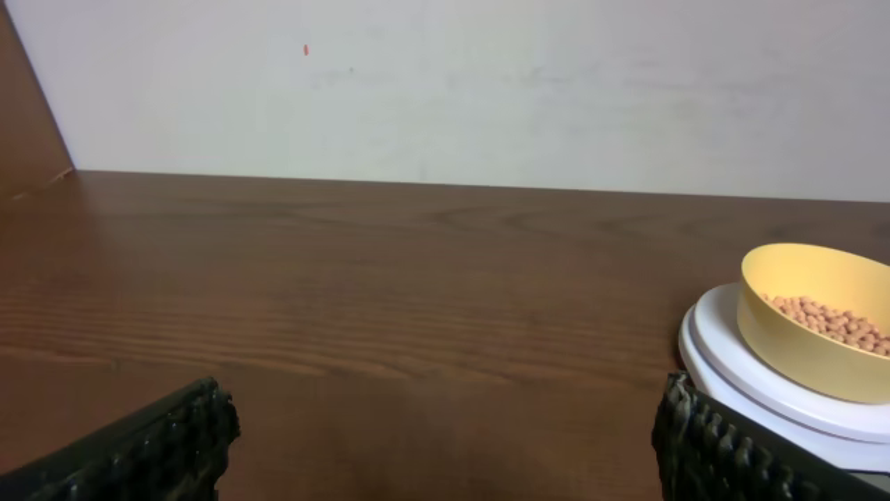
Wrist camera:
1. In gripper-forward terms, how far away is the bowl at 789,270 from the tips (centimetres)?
22.1 centimetres
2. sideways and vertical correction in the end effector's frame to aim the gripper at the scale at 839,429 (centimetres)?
22.2 centimetres to the right; 13.0 centimetres down
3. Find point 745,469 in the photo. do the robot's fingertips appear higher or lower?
higher
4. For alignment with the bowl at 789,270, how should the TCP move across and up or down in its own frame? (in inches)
9.9 inches to the right; 3.4 inches down
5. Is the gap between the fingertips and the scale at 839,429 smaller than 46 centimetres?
yes
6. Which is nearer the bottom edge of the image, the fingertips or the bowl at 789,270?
the fingertips
